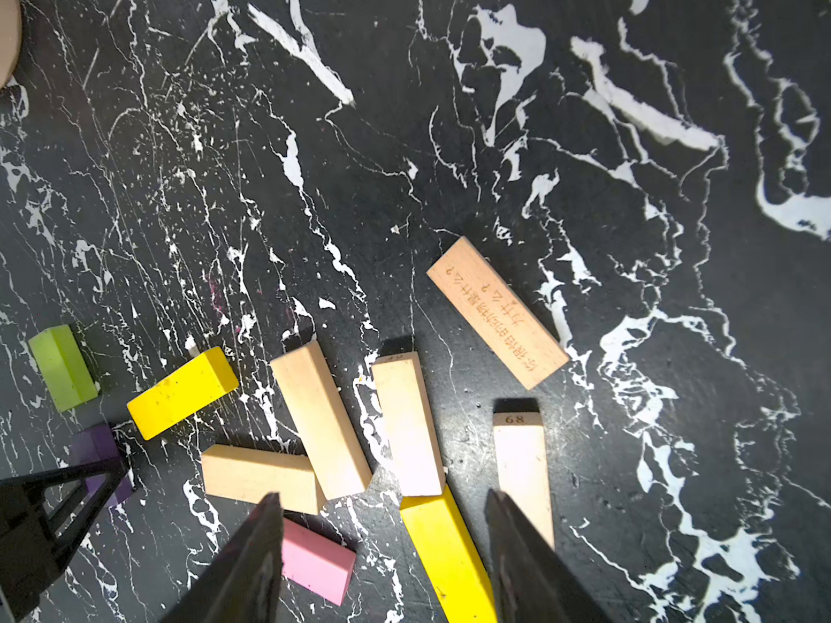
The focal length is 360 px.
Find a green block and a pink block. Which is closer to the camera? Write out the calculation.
Green block: at (55, 349), depth: about 27.8 cm
Pink block: at (319, 561), depth: about 23.5 cm
Depths: 23.5 < 27.8
Answer: pink block
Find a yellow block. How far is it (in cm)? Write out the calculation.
Position in the image: (205, 378)
Edges: (171, 374), (193, 412)
Apparent size = sqrt((193 - 171)^2 + (412 - 374)^2) = 44 px
Actual size: about 2.9 cm
Depth = focal length * actual size / apparent size = 360 * 2.9 / 44 = 23.7 cm
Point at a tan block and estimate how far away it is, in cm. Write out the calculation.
Position in the image: (397, 370)
Edges: (393, 355), (424, 495)
Apparent size = sqrt((424 - 393)^2 + (495 - 355)^2) = 143 px
Actual size: about 7.8 cm
Depth = focal length * actual size / apparent size = 360 * 7.8 / 143 = 19.6 cm
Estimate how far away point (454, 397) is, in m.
0.205
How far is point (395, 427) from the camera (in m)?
0.204
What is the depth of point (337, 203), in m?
0.207
